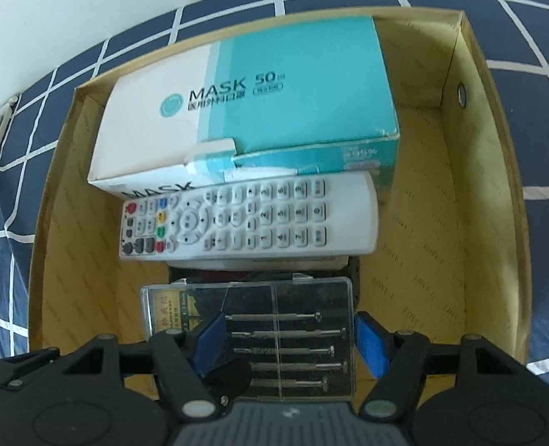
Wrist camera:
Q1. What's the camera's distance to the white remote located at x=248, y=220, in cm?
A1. Roughly 18.0 centimetres.

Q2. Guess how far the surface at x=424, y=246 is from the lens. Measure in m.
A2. 0.216 metres, roughly.

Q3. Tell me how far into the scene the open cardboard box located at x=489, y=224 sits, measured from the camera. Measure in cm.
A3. Somewhere near 15.0 centimetres.

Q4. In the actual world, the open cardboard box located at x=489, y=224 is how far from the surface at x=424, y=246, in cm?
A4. Best guess: 6.9 centimetres.

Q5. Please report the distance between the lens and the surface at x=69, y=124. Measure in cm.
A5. The camera is 21.5 centimetres from the surface at x=69, y=124.

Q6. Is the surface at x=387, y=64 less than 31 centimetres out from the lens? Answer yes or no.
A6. Yes

